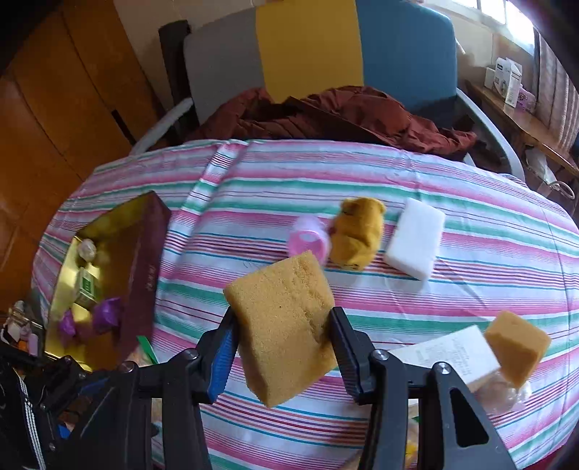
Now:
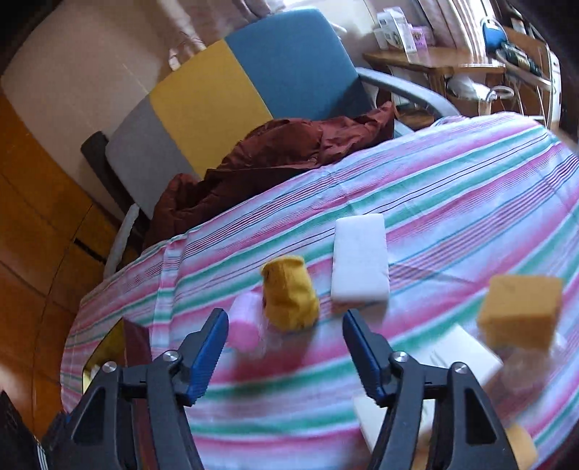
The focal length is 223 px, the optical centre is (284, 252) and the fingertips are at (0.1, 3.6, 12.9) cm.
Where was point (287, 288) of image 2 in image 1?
[369, 227]
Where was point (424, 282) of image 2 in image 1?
[453, 285]
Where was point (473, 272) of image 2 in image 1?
[489, 300]
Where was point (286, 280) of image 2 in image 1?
[372, 220]
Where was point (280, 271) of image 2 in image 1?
[369, 210]
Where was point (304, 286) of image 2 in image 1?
[378, 233]
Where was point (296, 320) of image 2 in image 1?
[359, 258]
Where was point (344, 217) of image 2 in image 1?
[414, 199]
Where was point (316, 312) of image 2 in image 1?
[371, 261]
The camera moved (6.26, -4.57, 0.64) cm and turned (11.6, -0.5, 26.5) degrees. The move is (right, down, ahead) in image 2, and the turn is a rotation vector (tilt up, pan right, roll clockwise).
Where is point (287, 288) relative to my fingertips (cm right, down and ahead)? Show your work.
Same point in image 1: (369, 227)
Lens distortion: small
With the camera's turn undone = (369, 227) rotated by (-11.6, 0.5, -26.5) degrees = (360, 235)
Disparity in x = 360 - 287 = 73 px
Pixels from centre = 360 - 284 = 76 px
Depth = (focal length * move right - pixels from centre * move ahead) / disparity = (223 * 6.26 - 76 * 0.64) / 73 = (1395.98 - 48.64) / 73 = 1347.34 / 73 = 18.5 cm
Right of the camera = (x - centre x) * depth / focal length = (287 - 284) * 18.5 / 223 = 0.2 cm
Down from the camera = (y - centre y) * depth / focal length = (288 - 252) * 18.5 / 223 = 3.0 cm
Offset = (right, down, depth) - fingertips = (0.2, 3.0, 18.5) - (0.1, 3.6, 12.9) = (0.1, -0.6, 5.6) cm
Between the fingers? no
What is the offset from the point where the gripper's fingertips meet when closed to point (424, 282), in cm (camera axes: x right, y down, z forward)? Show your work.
Same point in image 1: (453, 285)
Lens distortion: too large to triangulate
Depth by eye ≈ 18.8 cm
Right of the camera ≈ 13.9 cm
Down from the camera ≈ 3.0 cm
Offset = (right, down, depth) - fingertips = (13.9, 3.0, 18.8) - (0.1, 3.6, 12.9) = (13.8, -0.6, 5.9) cm
Between the fingers? no
